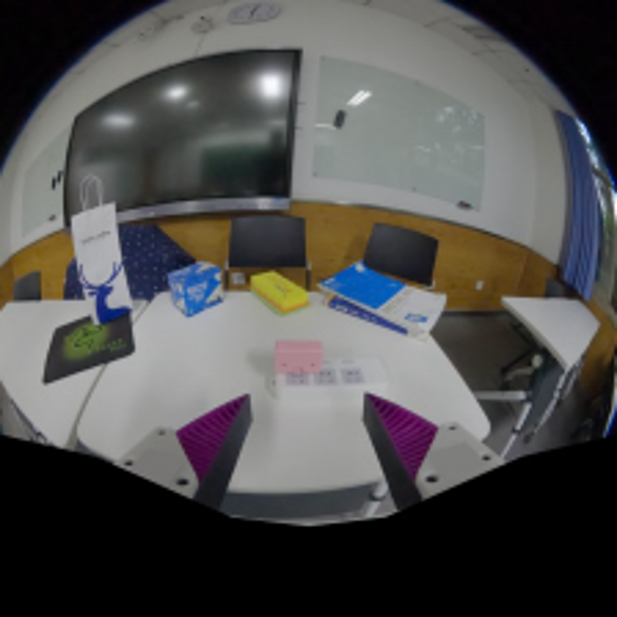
Q1. What's the z-distance of point (320, 205) from the camera?
A1. 149.3 cm.

Q2. What's the z-distance of point (183, 125) from the camera?
A2. 96.9 cm.

Q3. What's the z-distance of point (147, 210) from the camera?
A3. 121.3 cm.

Q4. What's the z-distance of point (447, 130) from the camera?
A4. 120.8 cm.

Q5. What's the z-distance of point (130, 370) from the camera?
A5. 34.7 cm.

Q6. What's the z-distance of point (260, 378) from the camera?
A6. 38.5 cm.

